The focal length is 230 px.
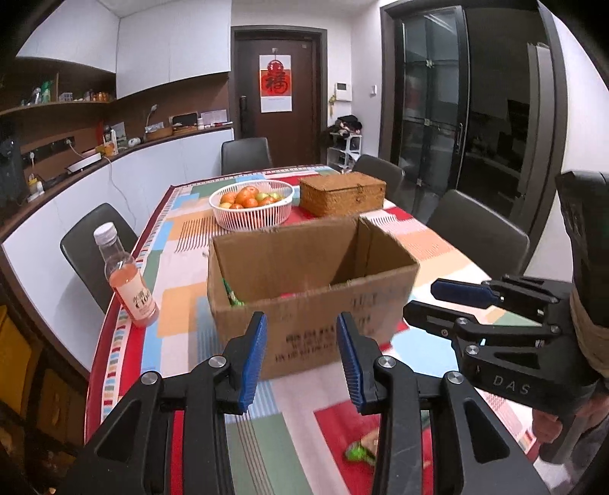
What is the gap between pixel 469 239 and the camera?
59.7 centimetres

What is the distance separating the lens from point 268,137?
2248 millimetres

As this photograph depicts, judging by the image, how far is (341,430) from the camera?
0.747 feet

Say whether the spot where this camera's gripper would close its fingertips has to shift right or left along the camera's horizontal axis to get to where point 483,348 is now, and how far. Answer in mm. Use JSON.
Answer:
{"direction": "right", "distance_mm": 87}

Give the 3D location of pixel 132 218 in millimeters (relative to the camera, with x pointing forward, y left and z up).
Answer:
(1402, 1268, 302)

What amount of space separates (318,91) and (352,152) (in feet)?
2.589

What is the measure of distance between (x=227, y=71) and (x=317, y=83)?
103.1cm

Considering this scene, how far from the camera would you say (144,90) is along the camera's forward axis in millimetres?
1202

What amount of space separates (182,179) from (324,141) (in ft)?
4.876

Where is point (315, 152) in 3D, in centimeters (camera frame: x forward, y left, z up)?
(246.1, -15.2, 121.2)

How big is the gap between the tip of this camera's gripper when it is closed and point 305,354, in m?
0.161

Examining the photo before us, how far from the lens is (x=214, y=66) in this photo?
129.7cm

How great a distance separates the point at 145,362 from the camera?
0.952 feet

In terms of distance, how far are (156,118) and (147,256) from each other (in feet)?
6.301

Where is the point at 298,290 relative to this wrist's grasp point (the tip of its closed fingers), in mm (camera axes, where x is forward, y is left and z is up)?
(271, 5, -19)

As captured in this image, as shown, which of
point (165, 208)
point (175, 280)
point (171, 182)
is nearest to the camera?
point (175, 280)

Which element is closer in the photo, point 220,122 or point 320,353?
point 320,353

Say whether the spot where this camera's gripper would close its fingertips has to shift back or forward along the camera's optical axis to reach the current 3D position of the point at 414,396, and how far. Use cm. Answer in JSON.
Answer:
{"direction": "back", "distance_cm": 7.2}

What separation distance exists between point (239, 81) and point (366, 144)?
4.728 ft

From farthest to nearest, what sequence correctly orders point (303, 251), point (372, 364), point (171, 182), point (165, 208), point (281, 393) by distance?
point (171, 182), point (165, 208), point (303, 251), point (281, 393), point (372, 364)

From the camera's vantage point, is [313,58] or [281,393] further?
[313,58]

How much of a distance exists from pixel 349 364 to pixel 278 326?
0.144 metres

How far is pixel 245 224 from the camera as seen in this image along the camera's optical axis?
60.2 cm

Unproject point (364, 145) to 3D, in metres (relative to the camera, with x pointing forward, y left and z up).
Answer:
(2.090, -0.625, 1.133)

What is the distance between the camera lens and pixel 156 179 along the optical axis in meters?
1.673

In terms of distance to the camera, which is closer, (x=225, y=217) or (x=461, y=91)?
(x=225, y=217)

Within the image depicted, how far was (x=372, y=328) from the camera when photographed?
28.0 centimetres
